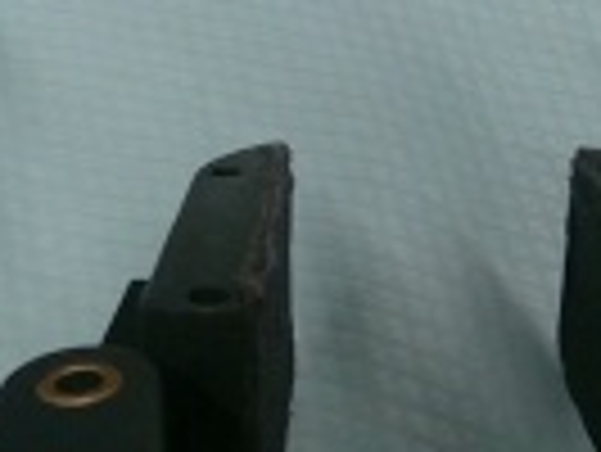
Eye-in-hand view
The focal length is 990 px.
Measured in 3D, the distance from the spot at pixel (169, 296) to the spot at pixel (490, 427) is 52mm.
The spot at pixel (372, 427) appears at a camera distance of 112mm.
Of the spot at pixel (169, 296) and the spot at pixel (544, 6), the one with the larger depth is the spot at pixel (544, 6).
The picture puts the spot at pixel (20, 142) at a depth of 132mm.
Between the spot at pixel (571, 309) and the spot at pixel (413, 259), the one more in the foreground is the spot at pixel (571, 309).
